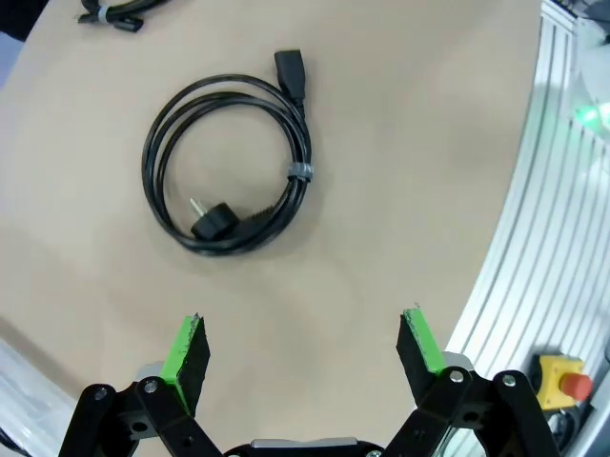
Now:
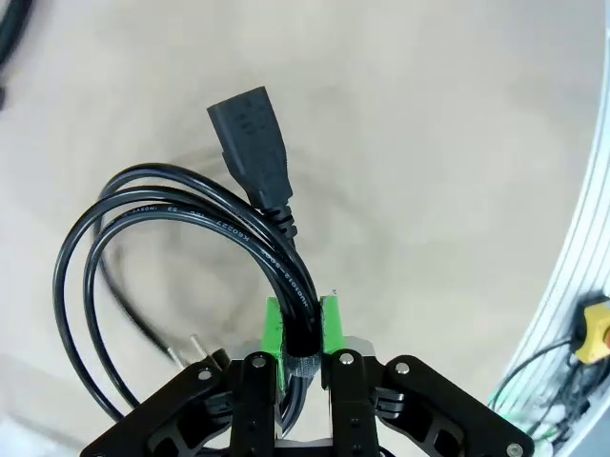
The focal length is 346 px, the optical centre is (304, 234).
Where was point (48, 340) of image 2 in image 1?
[71, 209]
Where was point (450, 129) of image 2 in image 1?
[411, 110]
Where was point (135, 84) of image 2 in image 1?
[236, 44]
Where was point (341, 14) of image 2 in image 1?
[359, 39]
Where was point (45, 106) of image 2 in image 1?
[170, 40]
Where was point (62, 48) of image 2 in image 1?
[196, 13]
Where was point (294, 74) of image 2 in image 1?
[326, 62]
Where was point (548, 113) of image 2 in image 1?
[482, 117]
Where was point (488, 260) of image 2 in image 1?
[434, 208]
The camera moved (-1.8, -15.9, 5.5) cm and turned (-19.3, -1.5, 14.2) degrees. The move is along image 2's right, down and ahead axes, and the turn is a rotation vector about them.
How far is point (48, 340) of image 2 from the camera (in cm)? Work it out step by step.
Same point in image 1: (71, 209)
Lens distortion: too large to triangulate
Depth by eye ≈ 23.4 cm
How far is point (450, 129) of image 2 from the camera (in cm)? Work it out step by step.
Same point in image 1: (411, 110)
Lens distortion: too large to triangulate
Depth by eye ≈ 16.9 cm
